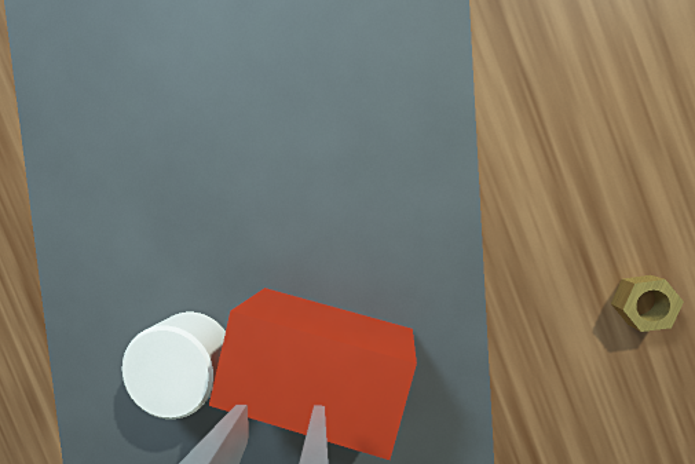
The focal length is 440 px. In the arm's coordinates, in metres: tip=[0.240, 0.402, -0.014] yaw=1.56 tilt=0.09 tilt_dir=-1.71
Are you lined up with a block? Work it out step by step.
Block: at (317, 366)
Going straight down, the gripper lands at: (295, 394)
Error right in the picture ~ 0.008 m
Error up in the picture ~ 0.010 m
Picture right, in the arm's axes = (cos(yaw), sin(yaw)) = (cos(1.56), sin(1.56)) = (0.011, 1.000)
Picture up, in the arm's axes = (-sin(yaw), cos(yaw)) = (-1.000, 0.011)
Move = error right * picture right + error up * picture up = 0.008 * (0.011, 1.000) + 0.010 * (-1.000, 0.011) = (-0.010, 0.008) m
Goal = tip + move = (0.240, 0.402) + (-0.010, 0.008) = (0.230, 0.410) m
Distance to move = sqrt((-0.010)**2 + 0.008**2) = 0.013 m
Lined up (within 0.02 m)? 0.013 < 0.02, so yes
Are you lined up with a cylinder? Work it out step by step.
Cylinder: at (174, 365)
Going straight down, the gripper lands at: (295, 394)
Error right in the picture ~ -0.054 m
Error up in the picture ~ 0.001 m
Picture right, in the arm's axes = (cos(yaw), sin(yaw)) = (cos(1.56), sin(1.56)) = (0.011, 1.000)
Picture up, in the arm's axes = (-sin(yaw), cos(yaw)) = (-1.000, 0.011)
Move = error right * picture right + error up * picture up = -0.054 * (0.011, 1.000) + 0.001 * (-1.000, 0.011) = (-0.002, -0.054) m
Goal = tip + move = (0.240, 0.402) + (-0.002, -0.054) = (0.238, 0.348) m
Distance to move = sqrt((-0.002)**2 + (-0.054)**2) = 0.054 m
Lined up (within 0.02 m)? 0.054 >= 0.02, so no
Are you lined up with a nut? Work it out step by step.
Nut: at (659, 309)
Going straight down, the gripper lands at: (295, 394)
Error right in the picture ~ 0.139 m
Error up in the picture ~ 0.026 m
Picture right, in the arm's axes = (cos(yaw), sin(yaw)) = (cos(1.56), sin(1.56)) = (0.011, 1.000)
Picture up, in the arm's axes = (-sin(yaw), cos(yaw)) = (-1.000, 0.011)
Move = error right * picture right + error up * picture up = 0.139 * (0.011, 1.000) + 0.026 * (-1.000, 0.011) = (-0.024, 0.139) m
Goal = tip + move = (0.240, 0.402) + (-0.024, 0.139) = (0.216, 0.541) m
Distance to move = sqrt((-0.024)**2 + 0.139**2) = 0.141 m
Lined up (within 0.02 m)? 0.141 >= 0.02, so no
